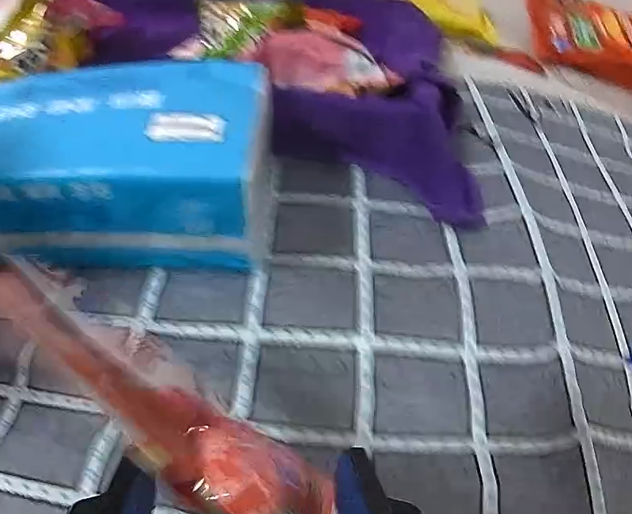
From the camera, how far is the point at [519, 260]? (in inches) 8.4 in
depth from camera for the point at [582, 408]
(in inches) 6.4 in
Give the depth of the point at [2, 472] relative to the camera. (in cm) 12.4 cm
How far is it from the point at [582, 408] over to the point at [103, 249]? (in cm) 20.0 cm
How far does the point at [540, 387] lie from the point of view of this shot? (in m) 0.170 m
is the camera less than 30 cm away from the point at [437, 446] Yep
